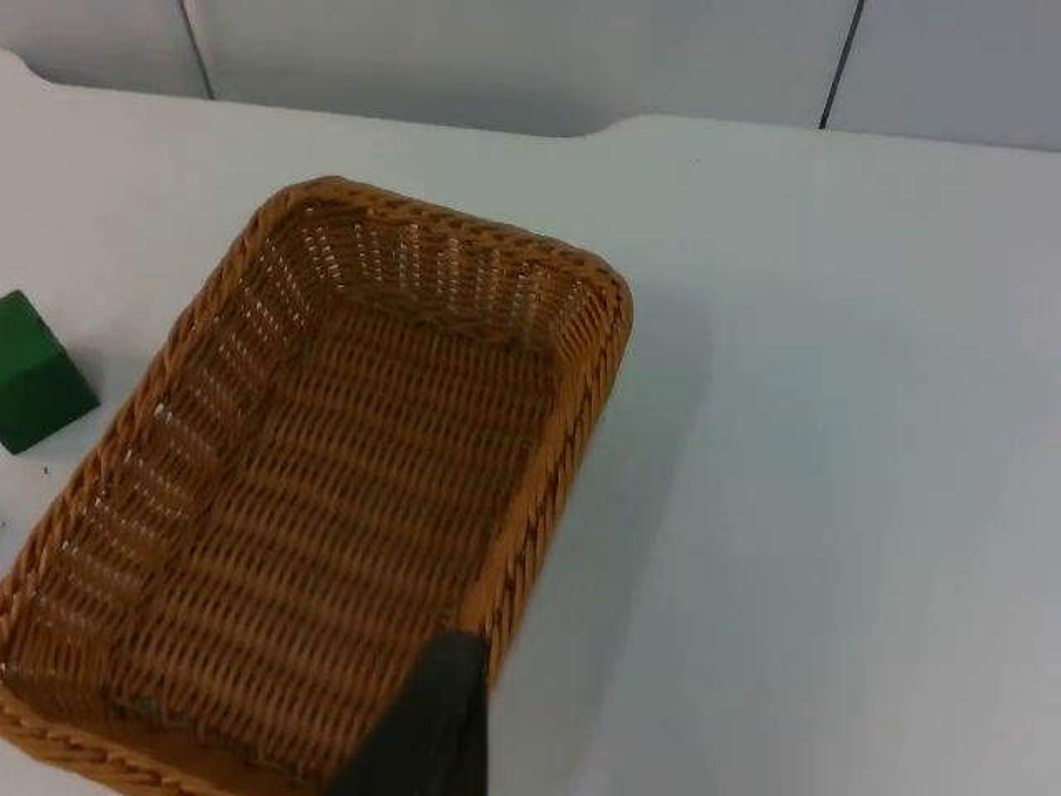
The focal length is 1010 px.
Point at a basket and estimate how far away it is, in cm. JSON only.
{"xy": [576, 428], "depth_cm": 44.2}
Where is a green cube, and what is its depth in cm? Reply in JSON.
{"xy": [37, 393], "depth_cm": 48.5}
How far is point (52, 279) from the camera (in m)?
0.565
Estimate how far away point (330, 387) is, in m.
0.512
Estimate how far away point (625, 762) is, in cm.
42.7
